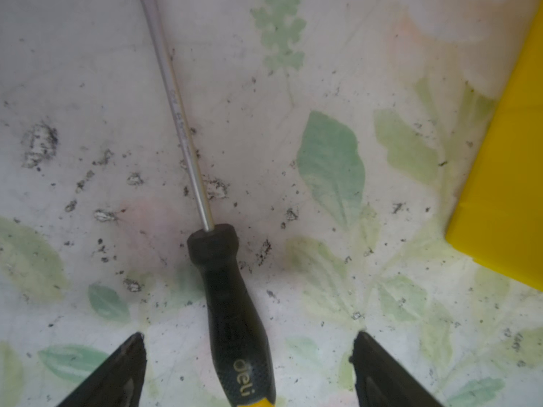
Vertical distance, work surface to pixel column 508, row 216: 26 millimetres
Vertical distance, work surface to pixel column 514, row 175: 22 millimetres
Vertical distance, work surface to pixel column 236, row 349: 18 millimetres
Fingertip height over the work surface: 30 millimetres
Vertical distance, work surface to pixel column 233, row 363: 19 millimetres
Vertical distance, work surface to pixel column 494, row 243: 25 millimetres
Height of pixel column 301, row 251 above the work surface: 0 millimetres
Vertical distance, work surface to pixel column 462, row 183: 0 millimetres
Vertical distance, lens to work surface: 111 millimetres
